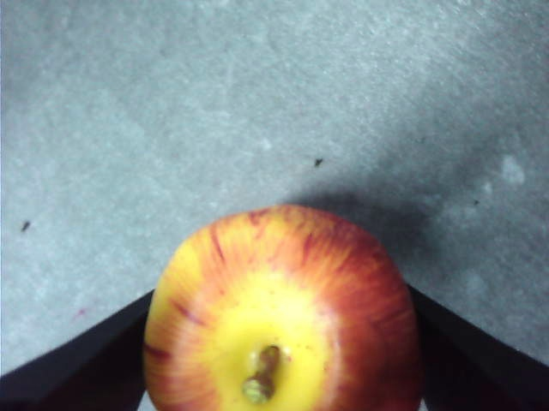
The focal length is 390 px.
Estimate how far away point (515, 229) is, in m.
0.13
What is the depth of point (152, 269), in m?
0.15
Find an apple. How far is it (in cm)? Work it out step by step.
Location: (280, 312)
Endpoints: (150, 307), (413, 307)
Size in the image = 413 - 150 = 263 px
Real size ≈ 5.8 cm
Depth = focal length * real size / size in the image = 390 * 5.8 / 263 = 8.6 cm
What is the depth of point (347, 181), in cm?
13.9
